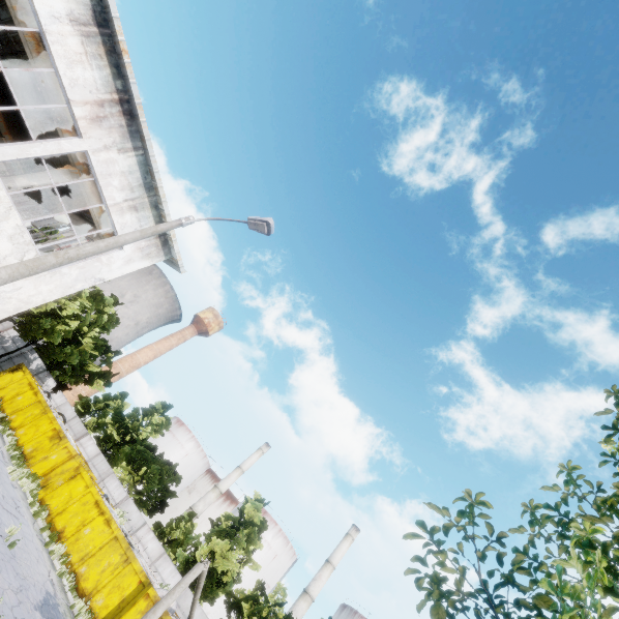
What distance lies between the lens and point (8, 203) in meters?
10.6

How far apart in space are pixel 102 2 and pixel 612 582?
56.6 feet

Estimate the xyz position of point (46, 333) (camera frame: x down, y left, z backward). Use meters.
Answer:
(1.90, 20.56, -26.39)

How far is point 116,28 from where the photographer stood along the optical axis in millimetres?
10531

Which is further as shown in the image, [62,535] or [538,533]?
[62,535]

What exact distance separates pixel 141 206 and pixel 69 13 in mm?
5801

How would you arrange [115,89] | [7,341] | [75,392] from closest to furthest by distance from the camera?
[115,89] < [7,341] < [75,392]

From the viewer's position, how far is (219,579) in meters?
24.8

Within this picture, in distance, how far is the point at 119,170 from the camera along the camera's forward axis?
1247 centimetres

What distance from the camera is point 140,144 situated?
1265 cm

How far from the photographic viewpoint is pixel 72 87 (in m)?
10.7

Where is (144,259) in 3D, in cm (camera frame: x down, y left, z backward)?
(-216, 710, -1446)

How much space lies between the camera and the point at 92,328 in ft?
104

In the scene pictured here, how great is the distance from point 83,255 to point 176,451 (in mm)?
65120

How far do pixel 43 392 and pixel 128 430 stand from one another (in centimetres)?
879

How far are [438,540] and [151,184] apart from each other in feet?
48.4

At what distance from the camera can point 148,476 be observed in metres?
31.1

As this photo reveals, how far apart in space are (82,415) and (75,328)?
1449 cm

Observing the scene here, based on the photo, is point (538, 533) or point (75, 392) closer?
point (538, 533)

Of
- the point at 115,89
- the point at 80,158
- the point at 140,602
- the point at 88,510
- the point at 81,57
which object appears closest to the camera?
the point at 81,57

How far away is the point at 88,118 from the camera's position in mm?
11234

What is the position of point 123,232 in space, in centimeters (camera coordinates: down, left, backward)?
(-308, 740, -1342)

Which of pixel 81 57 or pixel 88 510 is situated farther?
pixel 88 510
